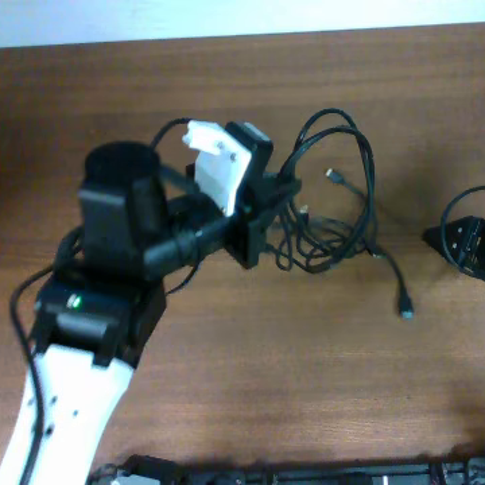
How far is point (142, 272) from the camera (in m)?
0.493
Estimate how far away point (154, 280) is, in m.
0.493
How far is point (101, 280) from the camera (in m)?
0.475
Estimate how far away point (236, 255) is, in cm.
58.5
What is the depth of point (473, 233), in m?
0.750
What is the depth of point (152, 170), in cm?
46.9
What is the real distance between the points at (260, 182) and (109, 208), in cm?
16.7
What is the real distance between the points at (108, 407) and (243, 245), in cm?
18.2
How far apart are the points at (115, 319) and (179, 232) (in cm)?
10.8
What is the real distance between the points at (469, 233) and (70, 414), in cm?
49.8
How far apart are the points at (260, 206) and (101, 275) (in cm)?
14.7
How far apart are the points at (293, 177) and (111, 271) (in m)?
0.213
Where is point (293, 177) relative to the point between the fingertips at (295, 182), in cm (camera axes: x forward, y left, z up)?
-0.7, 0.2, 0.5
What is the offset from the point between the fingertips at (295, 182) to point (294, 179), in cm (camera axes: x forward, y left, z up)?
-1.4, 0.1, 0.1
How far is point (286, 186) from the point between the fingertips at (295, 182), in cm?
2.5
